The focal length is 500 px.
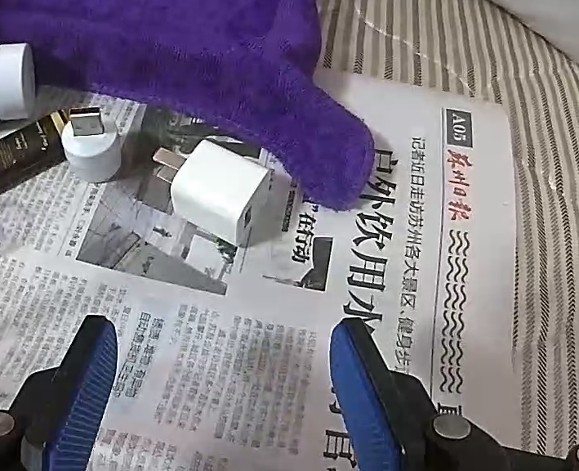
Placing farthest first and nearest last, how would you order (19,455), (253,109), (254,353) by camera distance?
(253,109), (254,353), (19,455)

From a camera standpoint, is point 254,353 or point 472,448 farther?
point 254,353

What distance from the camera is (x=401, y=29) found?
0.265 m

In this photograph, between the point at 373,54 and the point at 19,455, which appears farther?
the point at 373,54

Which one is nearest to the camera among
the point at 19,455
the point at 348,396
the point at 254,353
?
the point at 19,455

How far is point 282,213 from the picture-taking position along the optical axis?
0.660 feet

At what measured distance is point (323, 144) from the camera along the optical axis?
0.191 metres

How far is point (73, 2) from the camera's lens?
9.60 inches

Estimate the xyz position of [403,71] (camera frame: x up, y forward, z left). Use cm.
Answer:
(8.4, 24.9, -6.2)

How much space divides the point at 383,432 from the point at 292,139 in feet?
0.453

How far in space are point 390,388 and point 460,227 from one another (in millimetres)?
124

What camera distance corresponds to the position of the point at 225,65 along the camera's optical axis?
0.624 feet

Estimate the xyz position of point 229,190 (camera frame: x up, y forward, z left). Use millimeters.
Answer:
(16, 175, 21)

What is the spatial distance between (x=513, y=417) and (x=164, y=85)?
197mm

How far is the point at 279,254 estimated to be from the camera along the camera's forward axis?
193mm

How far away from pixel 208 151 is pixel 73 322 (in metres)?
0.081

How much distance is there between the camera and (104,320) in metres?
0.109

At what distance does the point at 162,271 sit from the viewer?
0.603 feet

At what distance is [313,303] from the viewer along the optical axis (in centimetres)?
18.5

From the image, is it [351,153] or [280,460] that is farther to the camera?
[351,153]

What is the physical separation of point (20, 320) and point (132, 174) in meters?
0.076

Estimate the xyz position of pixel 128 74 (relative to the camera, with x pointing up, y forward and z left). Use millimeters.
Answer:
(71, 205, 70)

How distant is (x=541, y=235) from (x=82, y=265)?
7.80 inches
